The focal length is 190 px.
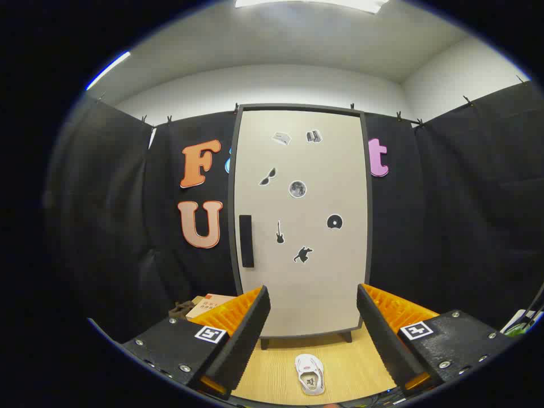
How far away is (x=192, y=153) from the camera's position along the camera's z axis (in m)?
1.03

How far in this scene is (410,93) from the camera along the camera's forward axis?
3.746 feet

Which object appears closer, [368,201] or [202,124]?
[368,201]

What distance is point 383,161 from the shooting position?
97.3 centimetres

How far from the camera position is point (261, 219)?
433 millimetres

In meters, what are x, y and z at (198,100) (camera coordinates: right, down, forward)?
(-0.643, -0.939, 1.179)

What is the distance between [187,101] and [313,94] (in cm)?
102.8

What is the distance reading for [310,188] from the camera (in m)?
0.43

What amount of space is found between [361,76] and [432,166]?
4.138ft

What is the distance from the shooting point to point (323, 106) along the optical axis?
1.538ft

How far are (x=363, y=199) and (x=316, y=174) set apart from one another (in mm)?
140

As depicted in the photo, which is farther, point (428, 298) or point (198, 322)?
point (428, 298)

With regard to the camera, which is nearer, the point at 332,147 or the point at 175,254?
the point at 332,147

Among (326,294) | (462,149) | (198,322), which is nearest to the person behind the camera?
(198,322)

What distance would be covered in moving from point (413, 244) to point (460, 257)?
1.138ft

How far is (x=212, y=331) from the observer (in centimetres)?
7.0

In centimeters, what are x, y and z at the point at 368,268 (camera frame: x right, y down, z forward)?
(24.7, 19.7, 41.5)

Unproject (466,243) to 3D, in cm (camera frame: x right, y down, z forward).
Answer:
(101.6, 24.1, 54.8)

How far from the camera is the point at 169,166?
103.6 centimetres

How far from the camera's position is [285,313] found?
0.43 meters

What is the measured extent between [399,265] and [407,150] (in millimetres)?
883

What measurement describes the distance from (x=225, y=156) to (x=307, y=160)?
2.244ft

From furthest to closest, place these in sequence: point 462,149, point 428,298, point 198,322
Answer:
point 428,298 → point 462,149 → point 198,322
